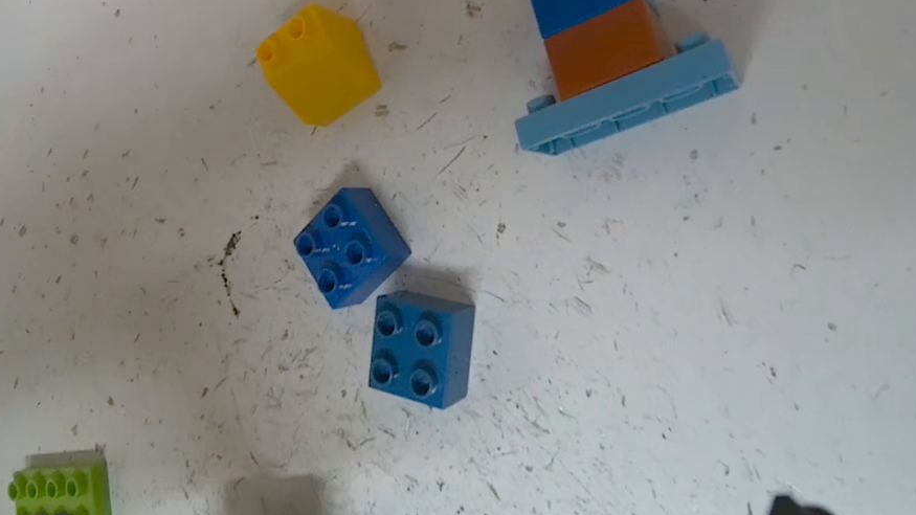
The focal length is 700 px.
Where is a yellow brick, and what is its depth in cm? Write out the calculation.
Location: (317, 65)
Edges: (286, 22), (354, 105)
Span in the image = √((354 - 286)² + (105 - 22)²) = 107 px
Real span ≈ 4.0 cm
Depth = focal length · real span / span in the image = 700 · 4.0 / 107 = 26.2 cm
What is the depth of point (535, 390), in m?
0.248
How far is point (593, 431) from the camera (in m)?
0.237
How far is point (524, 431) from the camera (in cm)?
24.9
